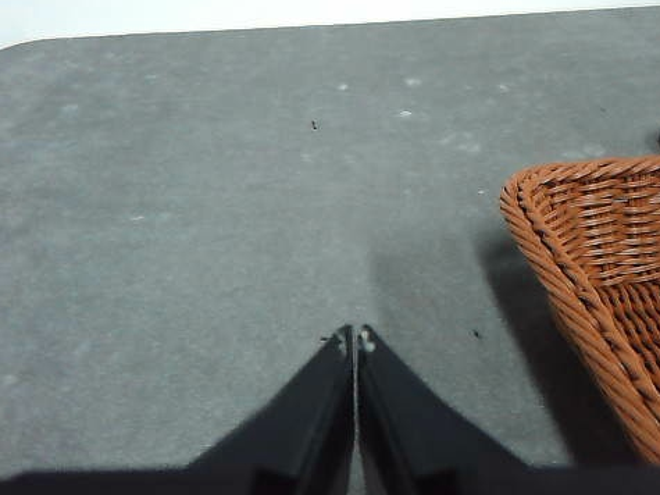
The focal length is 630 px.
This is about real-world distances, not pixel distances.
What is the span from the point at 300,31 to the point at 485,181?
1.261 ft

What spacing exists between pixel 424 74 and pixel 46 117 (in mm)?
335

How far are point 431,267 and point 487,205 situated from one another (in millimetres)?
75

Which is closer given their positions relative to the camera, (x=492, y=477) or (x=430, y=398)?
(x=492, y=477)

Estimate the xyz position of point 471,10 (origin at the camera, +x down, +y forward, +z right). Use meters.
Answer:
(-0.282, 0.735, 0.168)

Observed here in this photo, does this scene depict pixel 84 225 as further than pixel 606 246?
Yes

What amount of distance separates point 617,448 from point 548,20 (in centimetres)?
59.0

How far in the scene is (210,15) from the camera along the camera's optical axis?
0.719 m

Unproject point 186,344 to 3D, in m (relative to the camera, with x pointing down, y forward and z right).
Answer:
(0.046, 0.307, -0.068)

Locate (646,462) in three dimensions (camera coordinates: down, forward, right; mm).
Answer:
(62, 182, 91)

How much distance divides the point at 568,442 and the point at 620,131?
0.305 meters

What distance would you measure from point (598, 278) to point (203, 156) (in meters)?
0.288

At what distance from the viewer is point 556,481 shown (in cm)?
5.6

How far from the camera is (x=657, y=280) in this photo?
31.2cm

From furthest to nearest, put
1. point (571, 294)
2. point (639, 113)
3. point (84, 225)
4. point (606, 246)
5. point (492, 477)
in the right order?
point (639, 113) → point (84, 225) → point (606, 246) → point (571, 294) → point (492, 477)

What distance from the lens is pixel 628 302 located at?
30.2 centimetres

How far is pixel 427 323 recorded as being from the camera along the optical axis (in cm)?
31.1

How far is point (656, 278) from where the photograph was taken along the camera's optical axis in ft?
1.025

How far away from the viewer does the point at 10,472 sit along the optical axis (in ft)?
0.839

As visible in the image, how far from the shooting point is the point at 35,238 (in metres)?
0.389

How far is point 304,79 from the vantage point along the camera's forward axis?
590mm

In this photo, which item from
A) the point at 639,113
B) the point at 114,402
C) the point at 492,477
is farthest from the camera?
the point at 639,113
